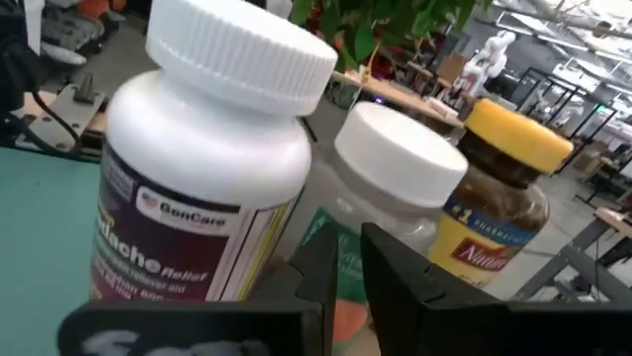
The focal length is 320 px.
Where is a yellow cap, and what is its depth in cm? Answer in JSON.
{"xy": [510, 132], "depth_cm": 13.7}
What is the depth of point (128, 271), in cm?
9.8
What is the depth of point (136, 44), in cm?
293.2
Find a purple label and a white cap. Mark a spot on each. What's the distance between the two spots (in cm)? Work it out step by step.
Purple label: at (163, 231), depth ≈ 8.8 cm
White cap: at (396, 152), depth ≈ 10.6 cm
Offset in the image plane ≈ 7.3 cm
Depth offset = 10.6 − 8.8 = 1.8 cm
Straight-line distance = √(offset in the image plane² + depth offset²) = √(7.3² + 1.8²) = 7.5 cm
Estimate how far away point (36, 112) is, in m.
0.405
